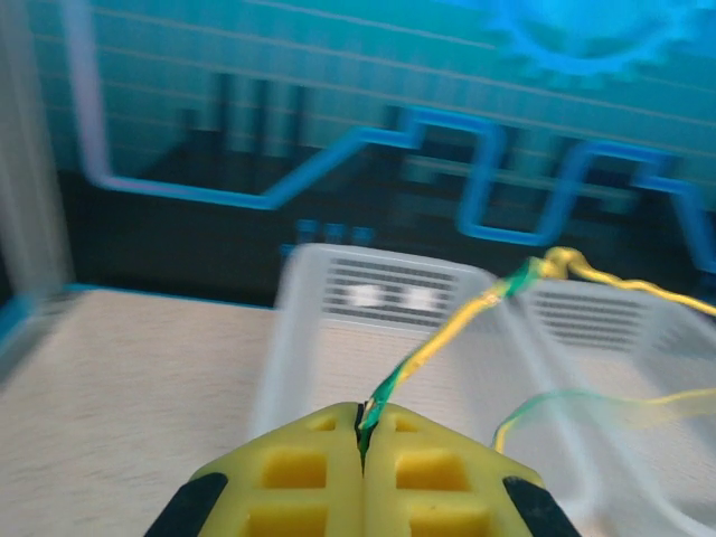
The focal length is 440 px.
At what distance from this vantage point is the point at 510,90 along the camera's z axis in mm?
502

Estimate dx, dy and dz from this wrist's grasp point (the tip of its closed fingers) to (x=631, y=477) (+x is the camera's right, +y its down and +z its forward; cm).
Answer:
(21.5, 13.1, 24.8)

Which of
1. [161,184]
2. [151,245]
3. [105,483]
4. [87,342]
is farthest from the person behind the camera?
[151,245]

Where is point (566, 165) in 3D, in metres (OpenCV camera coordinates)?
(0.264, -0.130, 0.548)

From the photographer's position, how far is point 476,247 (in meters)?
0.600

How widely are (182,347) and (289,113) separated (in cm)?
30.3

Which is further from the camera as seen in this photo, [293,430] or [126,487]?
[126,487]

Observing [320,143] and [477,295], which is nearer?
[320,143]

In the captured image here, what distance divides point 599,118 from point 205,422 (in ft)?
1.847

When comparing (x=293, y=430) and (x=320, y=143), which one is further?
(x=320, y=143)

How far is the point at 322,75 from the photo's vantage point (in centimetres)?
48.6

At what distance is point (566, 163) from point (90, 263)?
64.4 cm

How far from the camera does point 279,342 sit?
1.306 feet

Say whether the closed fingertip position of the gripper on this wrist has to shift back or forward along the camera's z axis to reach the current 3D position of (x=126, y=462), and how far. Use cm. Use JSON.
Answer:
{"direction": "forward", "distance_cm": 29.0}

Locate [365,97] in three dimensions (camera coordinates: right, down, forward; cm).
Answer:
(0.8, -19.5, 50.0)

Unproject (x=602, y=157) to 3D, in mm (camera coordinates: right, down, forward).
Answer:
(309, -140, 545)

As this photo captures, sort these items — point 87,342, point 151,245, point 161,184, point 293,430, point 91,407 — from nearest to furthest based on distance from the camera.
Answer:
1. point 293,430
2. point 91,407
3. point 87,342
4. point 161,184
5. point 151,245

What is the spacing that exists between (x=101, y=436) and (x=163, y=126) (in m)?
0.338

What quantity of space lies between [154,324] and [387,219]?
0.324 meters

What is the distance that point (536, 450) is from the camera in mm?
386

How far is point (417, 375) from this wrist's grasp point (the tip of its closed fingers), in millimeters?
458

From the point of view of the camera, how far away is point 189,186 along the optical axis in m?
0.541

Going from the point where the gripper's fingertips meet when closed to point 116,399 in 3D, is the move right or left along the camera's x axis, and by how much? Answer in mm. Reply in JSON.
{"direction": "left", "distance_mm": 245}

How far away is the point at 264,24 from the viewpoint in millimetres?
458

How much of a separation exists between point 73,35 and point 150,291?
1.054ft

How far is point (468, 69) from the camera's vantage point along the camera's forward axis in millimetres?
489

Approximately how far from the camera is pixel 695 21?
47.5 cm
